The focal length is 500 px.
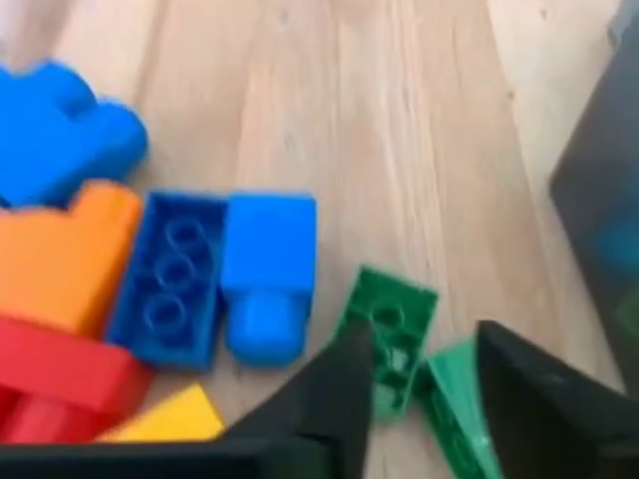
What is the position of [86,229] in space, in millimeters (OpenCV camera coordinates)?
(-77, -3, 176)

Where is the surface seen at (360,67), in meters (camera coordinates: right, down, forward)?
(0.023, -0.092, 0.268)

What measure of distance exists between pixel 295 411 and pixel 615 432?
40 millimetres

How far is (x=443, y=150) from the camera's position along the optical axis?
24.1 cm

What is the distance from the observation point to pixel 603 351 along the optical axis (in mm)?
192

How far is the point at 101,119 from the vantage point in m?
0.204

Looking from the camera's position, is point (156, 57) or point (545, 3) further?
point (545, 3)

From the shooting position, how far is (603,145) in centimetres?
18.9

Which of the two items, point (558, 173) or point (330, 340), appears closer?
point (330, 340)

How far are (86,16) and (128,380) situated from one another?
0.209 meters

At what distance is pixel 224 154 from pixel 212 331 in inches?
3.69

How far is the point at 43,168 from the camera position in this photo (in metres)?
0.187

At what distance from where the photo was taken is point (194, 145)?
0.773 feet

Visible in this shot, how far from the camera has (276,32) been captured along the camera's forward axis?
278 millimetres

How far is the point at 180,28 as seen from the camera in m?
0.275

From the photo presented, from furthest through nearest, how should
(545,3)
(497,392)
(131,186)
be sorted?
(545,3) → (131,186) → (497,392)

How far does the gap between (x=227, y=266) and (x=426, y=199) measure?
10.1 centimetres

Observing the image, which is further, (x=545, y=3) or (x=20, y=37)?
(x=545, y=3)

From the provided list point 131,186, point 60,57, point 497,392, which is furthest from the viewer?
point 60,57

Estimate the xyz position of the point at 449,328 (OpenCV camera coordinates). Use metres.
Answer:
(0.053, 0.036, 0.194)

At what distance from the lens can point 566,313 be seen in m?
0.200

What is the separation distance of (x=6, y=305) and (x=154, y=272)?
0.042 metres

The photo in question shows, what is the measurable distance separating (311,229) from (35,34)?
7.51 inches
